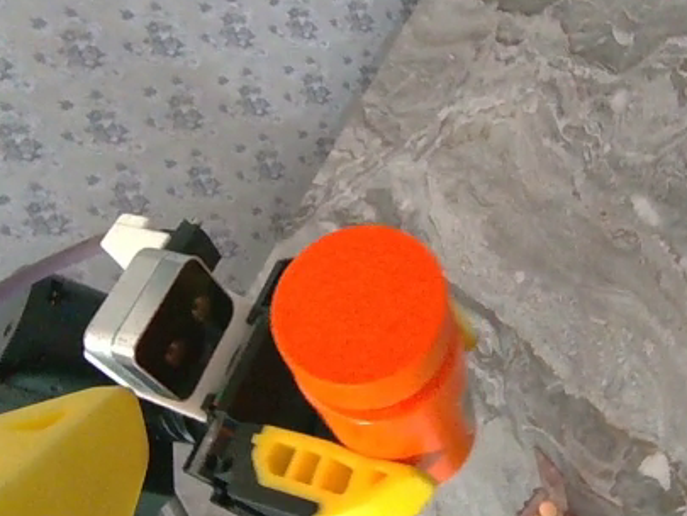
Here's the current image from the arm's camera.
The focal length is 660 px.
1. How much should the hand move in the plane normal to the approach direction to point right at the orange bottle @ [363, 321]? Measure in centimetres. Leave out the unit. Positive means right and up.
-1.5, -4.4
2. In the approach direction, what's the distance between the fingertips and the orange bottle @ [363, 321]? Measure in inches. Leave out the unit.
2.9
